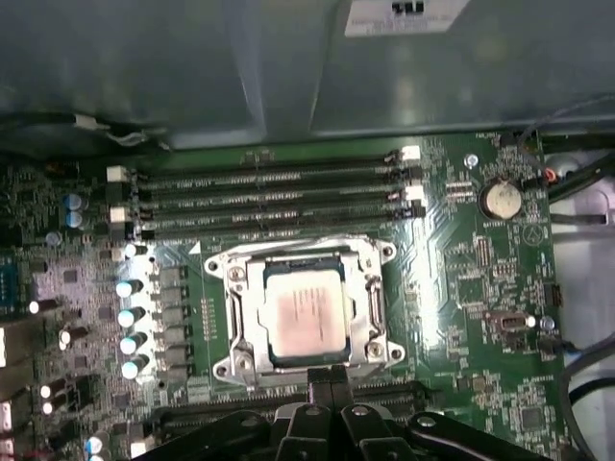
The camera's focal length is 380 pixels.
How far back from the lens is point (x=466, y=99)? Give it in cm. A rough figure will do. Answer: 17
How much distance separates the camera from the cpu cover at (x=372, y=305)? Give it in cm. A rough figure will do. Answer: 20
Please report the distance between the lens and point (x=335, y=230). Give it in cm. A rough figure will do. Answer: 21
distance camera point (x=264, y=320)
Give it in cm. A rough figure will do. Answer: 20
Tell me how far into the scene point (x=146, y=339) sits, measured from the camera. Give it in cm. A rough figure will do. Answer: 20
